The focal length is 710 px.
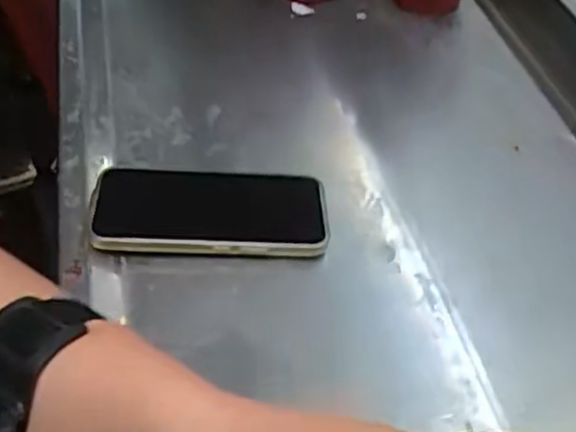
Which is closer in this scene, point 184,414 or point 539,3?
point 184,414

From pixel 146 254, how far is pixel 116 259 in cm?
1.9

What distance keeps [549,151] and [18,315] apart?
46.4 centimetres

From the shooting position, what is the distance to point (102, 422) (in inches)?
10.85

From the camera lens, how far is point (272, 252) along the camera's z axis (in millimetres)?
465

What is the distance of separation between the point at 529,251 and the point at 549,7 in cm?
27.6

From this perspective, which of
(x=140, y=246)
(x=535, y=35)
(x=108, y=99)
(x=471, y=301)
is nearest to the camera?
(x=140, y=246)

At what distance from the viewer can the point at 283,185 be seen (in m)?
0.506

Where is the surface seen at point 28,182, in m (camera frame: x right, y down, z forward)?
(-0.249, -0.032, 0.685)

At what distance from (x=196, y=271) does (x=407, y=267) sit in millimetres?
143

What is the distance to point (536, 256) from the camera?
62.1 centimetres

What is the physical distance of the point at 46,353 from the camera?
0.946 ft

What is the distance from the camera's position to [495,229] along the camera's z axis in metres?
0.648

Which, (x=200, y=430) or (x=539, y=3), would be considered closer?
(x=200, y=430)

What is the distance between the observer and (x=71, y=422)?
10.97 inches

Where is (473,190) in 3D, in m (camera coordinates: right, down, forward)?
(0.171, -0.024, 0.654)

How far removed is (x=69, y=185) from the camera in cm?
48.9

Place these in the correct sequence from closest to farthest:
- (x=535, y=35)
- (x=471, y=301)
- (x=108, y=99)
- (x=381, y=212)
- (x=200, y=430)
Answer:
1. (x=200, y=430)
2. (x=381, y=212)
3. (x=108, y=99)
4. (x=471, y=301)
5. (x=535, y=35)

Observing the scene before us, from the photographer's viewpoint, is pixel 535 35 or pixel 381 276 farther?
pixel 535 35

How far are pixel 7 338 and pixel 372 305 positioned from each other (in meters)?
0.235

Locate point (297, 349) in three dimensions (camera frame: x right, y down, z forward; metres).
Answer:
(0.006, 0.082, 0.436)

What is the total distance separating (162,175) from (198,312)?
107 mm

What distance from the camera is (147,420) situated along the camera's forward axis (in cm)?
27.1
